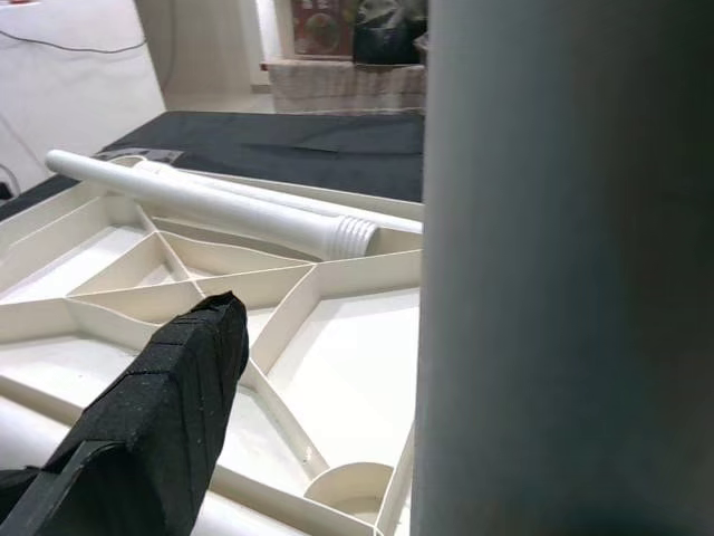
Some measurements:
the point at column 355, row 313 depth value: 33 cm.
farther object (the point at column 659, row 227 | the point at column 211, row 131): The point at column 211, row 131.
nearer to lens (the point at column 547, row 278 / the point at column 308, row 354): The point at column 547, row 278.
distance from the point at column 211, row 131 to the point at column 308, row 354: 52 cm.
the point at column 140, row 447 camera depth: 6 cm.
